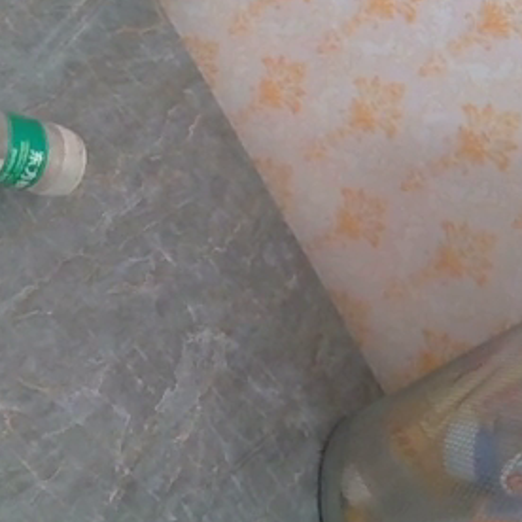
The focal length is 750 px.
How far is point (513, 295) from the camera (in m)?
0.589
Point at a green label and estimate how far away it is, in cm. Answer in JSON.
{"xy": [25, 165], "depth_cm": 39.9}
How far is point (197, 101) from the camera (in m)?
0.628
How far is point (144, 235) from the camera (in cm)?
50.0
